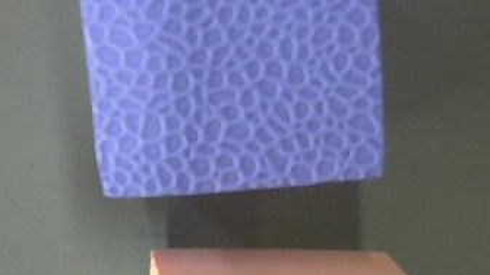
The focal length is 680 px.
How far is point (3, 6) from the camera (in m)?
0.192
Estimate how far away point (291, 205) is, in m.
0.205
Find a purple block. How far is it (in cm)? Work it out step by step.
Position in the image: (230, 10)
Edges: (87, 52), (377, 27)
Size in pixels = sqrt((377 - 87)^2 + (52 - 27)^2) = 291 px
Actual size: about 5.7 cm
Distance = focal length * actual size / size in pixels = 680 * 5.7 / 291 = 13.3 cm
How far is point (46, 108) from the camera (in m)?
0.198
